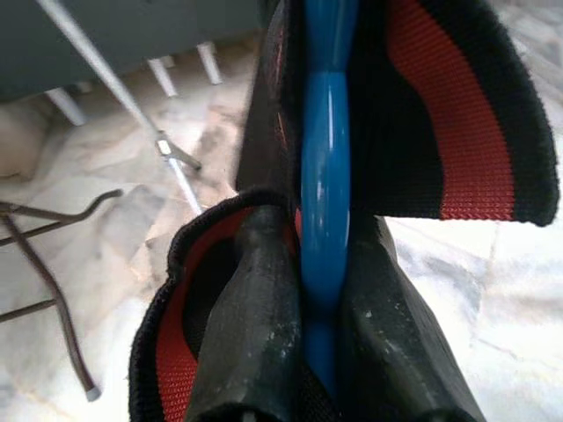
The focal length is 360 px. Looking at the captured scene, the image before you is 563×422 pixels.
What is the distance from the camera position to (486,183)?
0.203 feet

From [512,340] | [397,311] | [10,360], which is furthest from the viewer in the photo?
[10,360]

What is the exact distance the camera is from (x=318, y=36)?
0.202 ft

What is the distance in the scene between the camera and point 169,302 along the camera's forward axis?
86 millimetres

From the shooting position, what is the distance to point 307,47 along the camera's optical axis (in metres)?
0.063

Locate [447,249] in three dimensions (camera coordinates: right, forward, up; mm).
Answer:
(378, 840, -90)

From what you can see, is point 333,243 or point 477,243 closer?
point 333,243

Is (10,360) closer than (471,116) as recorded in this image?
No

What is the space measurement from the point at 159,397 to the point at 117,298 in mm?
937

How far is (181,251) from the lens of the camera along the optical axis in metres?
0.090

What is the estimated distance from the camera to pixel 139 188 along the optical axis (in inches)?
44.65

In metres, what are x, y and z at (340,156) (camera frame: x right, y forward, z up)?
(0.009, 0.062, 0.010)

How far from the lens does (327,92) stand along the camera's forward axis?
0.206 ft

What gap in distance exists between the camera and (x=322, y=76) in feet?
0.208

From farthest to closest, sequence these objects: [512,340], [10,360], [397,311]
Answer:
[10,360] → [512,340] → [397,311]

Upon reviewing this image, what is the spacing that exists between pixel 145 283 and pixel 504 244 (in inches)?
34.50

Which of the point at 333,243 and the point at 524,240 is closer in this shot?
the point at 333,243

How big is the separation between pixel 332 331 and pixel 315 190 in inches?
1.04

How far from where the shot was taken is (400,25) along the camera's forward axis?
0.207ft

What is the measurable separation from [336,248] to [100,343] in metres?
0.950

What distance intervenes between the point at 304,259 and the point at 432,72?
0.133 feet

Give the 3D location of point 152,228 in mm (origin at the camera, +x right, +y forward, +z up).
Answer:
(-383, 1021, -49)

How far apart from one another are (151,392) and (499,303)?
851mm
